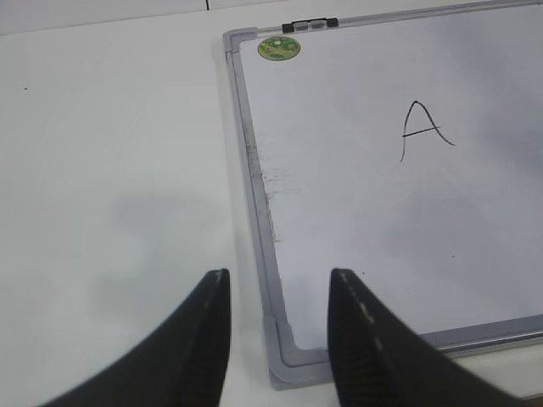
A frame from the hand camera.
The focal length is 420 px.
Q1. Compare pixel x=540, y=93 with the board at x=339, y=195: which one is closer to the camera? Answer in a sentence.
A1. When pixel x=540, y=93 and the board at x=339, y=195 are compared by distance to the camera, the closer is the board at x=339, y=195.

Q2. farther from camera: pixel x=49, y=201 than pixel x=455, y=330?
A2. Yes

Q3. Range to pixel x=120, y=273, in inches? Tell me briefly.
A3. In camera coordinates, pixel x=120, y=273 has a depth of 13.4 inches.

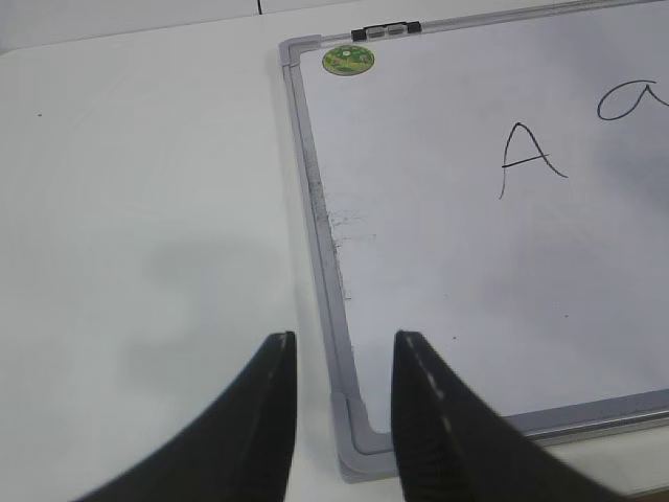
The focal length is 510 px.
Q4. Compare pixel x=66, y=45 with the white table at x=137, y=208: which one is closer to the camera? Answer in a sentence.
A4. When pixel x=66, y=45 and the white table at x=137, y=208 are compared by distance to the camera, the closer is the white table at x=137, y=208.

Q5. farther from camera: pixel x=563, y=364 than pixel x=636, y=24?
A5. No

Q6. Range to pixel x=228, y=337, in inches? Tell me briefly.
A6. In camera coordinates, pixel x=228, y=337 has a depth of 13.3 inches.

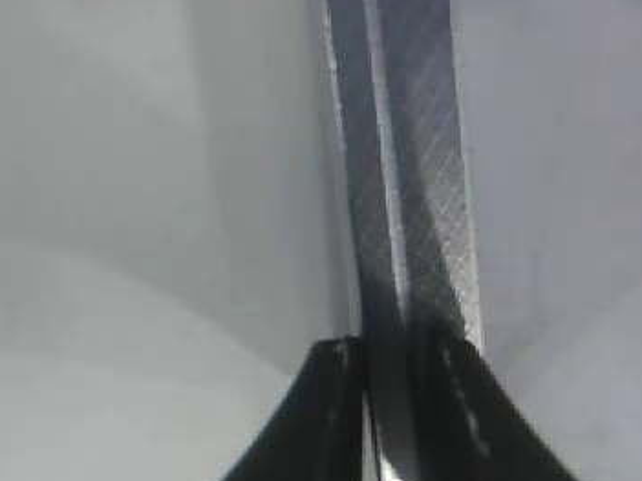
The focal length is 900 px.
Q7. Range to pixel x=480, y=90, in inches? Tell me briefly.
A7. In camera coordinates, pixel x=480, y=90 has a depth of 4.4 inches.

